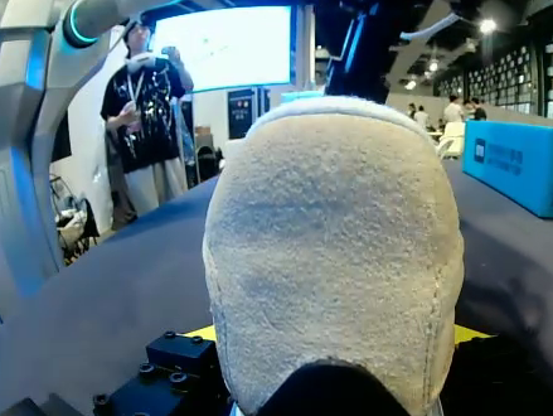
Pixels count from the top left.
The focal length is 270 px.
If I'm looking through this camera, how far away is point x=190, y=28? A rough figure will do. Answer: 5 feet
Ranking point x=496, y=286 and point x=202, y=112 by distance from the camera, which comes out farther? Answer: point x=202, y=112
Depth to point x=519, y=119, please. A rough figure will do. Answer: 13 feet
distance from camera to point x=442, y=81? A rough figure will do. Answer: 17 feet
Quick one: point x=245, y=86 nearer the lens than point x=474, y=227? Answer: no
